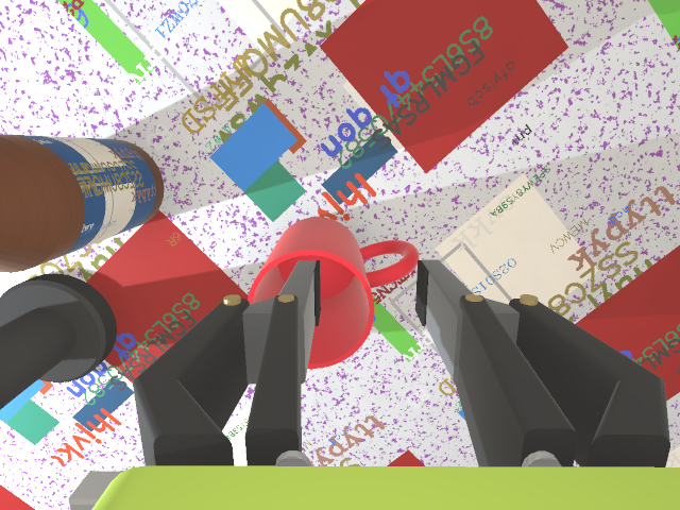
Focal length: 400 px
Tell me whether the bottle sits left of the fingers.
Yes
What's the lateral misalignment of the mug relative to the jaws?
0.6 inches left
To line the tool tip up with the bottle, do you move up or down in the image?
Up
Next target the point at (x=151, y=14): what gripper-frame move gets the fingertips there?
5.7 inches left, then 5.7 inches up, then 6.4 inches forward
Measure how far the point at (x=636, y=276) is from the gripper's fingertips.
11.6 inches
